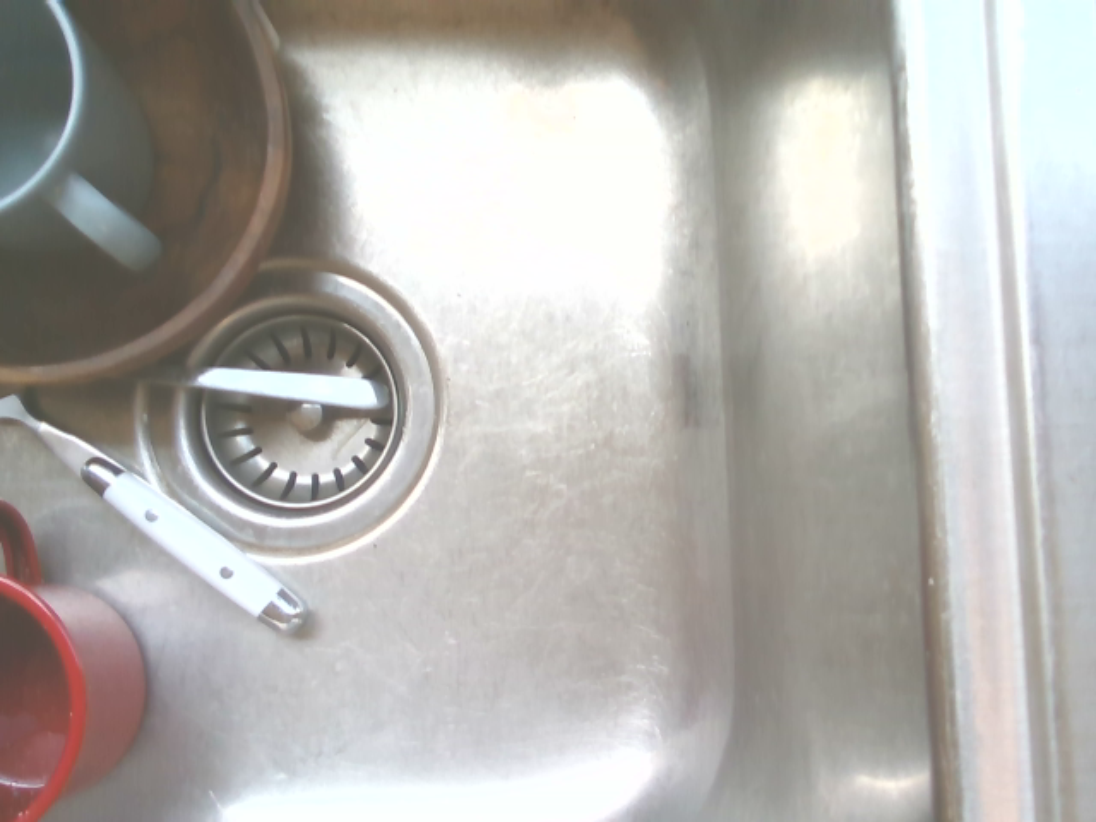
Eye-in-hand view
What's the pale whitish handle located at x=77, y=201's width?
A) 2.9 cm B) 1.5 cm
B
Of the brown bowl and the pale whitish handle located at x=77, y=201, which lies nearer to the camera?
A) the brown bowl B) the pale whitish handle
B
How distant is the drain located at x=291, y=454 from the pale-handled utensil located at x=317, y=389?
A) 1.8 cm B) 2.9 cm
B
I want to know how far the pale whitish handle located at x=77, y=201 is from the brown bowl located at x=81, y=321.
A) 1.6 cm B) 3.4 cm C) 7.5 cm
C
